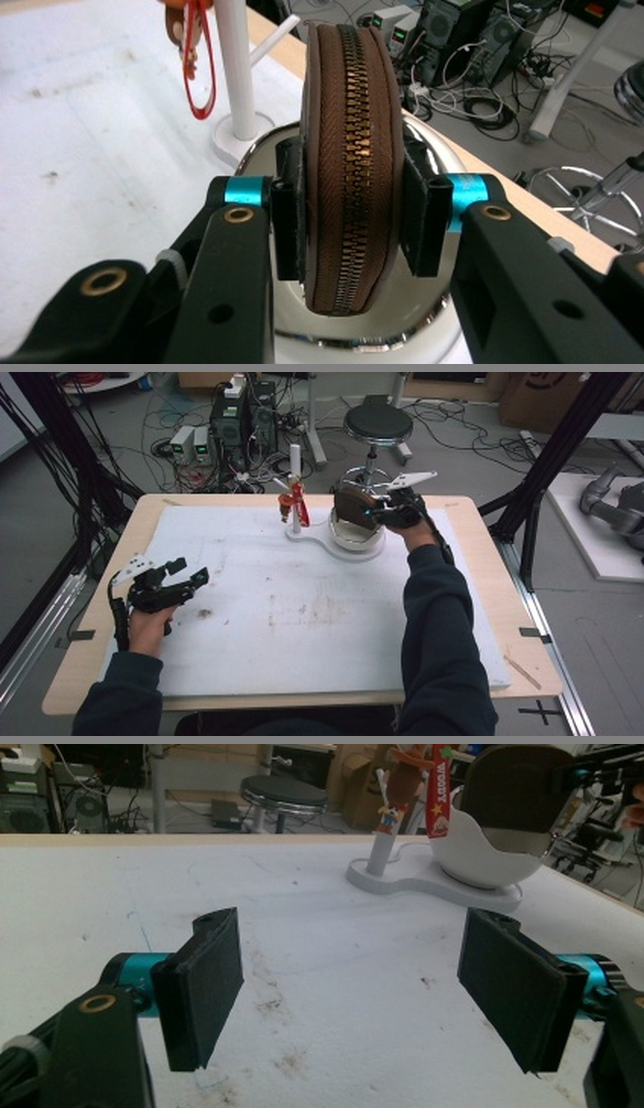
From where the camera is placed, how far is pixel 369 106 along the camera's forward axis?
9.7 cm

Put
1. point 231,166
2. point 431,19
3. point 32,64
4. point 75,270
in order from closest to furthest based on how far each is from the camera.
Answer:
1. point 75,270
2. point 231,166
3. point 32,64
4. point 431,19

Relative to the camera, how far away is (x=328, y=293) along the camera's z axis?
10.4cm

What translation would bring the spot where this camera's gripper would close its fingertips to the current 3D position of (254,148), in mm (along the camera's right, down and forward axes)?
(-46, -25, 72)

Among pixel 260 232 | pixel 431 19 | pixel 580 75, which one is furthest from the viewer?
pixel 580 75

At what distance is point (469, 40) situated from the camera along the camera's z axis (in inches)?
55.44

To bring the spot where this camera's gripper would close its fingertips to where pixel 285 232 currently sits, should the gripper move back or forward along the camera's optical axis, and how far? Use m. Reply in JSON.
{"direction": "back", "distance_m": 0.024}

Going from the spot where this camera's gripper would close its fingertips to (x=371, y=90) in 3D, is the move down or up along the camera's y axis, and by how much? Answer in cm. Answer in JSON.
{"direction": "up", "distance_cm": 3.4}

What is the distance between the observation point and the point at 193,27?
0.612 feet

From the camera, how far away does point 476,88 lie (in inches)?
58.43

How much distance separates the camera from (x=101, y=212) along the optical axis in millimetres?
246

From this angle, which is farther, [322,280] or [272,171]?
[272,171]

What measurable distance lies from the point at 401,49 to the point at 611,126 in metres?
0.943

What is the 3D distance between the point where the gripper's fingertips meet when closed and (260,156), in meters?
0.084

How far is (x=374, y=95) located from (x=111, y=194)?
0.243 meters

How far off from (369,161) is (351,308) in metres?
0.052

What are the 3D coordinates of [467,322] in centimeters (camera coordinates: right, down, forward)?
(3.4, 3.2, 7.6)

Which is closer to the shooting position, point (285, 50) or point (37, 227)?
point (37, 227)

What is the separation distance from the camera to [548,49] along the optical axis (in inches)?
65.33

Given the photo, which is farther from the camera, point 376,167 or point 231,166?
point 231,166

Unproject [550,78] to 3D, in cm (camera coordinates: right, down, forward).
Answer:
(107.3, -48.6, 153.4)

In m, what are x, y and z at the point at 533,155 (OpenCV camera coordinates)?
(0.806, -0.099, 1.246)

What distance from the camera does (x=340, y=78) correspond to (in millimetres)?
100

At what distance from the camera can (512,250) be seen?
0.063 metres

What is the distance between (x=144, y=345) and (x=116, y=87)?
359 millimetres

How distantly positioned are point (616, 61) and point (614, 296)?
7.492 ft

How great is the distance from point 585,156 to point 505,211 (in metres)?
1.538
